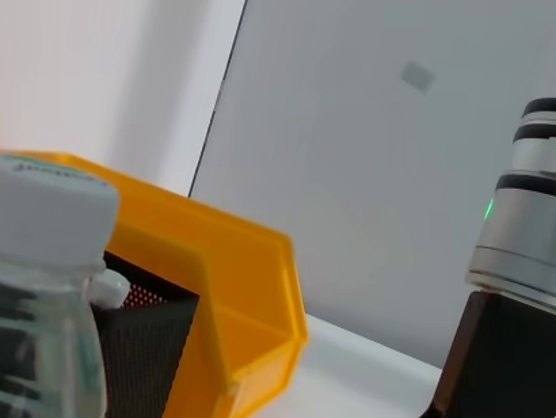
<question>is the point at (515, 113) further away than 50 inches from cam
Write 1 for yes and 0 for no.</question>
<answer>0</answer>
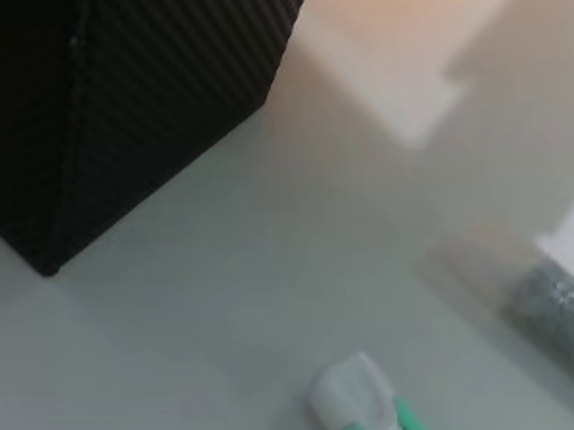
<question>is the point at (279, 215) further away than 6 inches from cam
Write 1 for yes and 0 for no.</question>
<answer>1</answer>
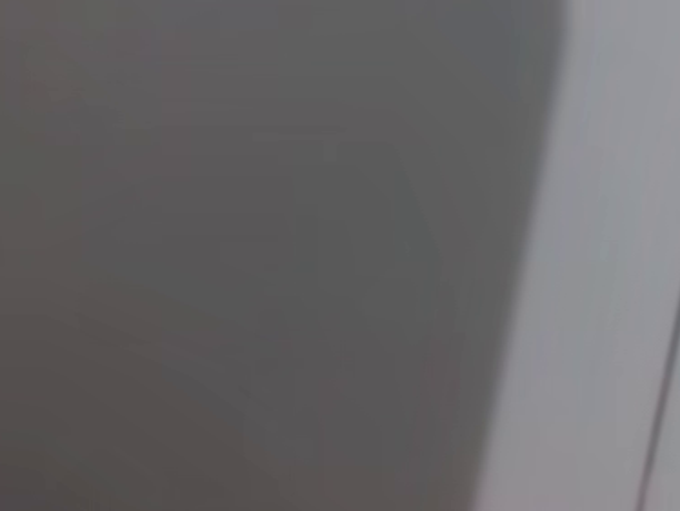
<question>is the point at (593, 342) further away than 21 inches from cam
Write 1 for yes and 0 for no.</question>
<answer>0</answer>
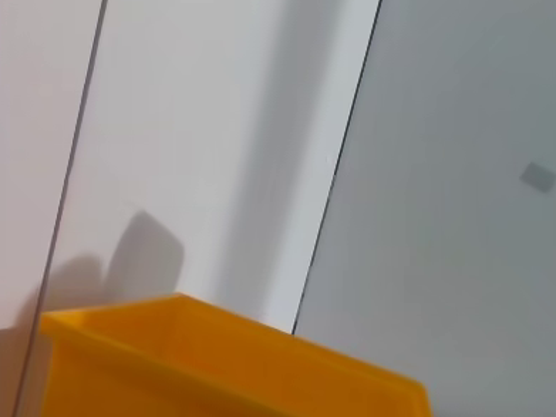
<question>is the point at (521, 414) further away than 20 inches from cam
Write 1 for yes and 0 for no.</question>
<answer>1</answer>
